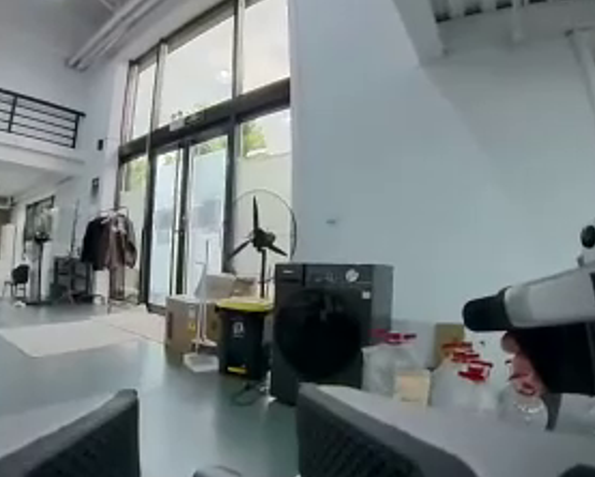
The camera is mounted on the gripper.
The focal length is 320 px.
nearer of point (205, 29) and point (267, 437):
Point (267, 437).
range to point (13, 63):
390 centimeters.
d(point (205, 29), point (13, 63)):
364 centimeters.
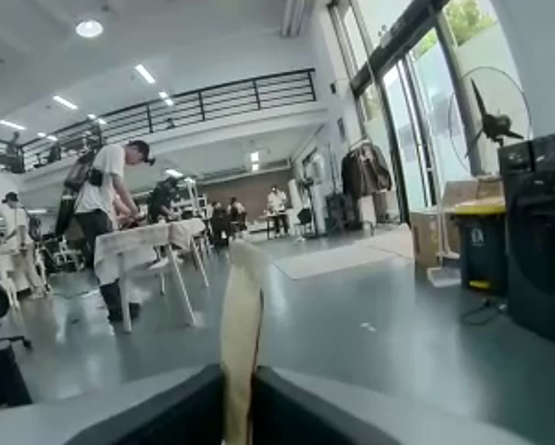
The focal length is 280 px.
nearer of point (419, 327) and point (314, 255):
Point (419, 327).
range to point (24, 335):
180 centimeters.
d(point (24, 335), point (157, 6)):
682 centimeters.
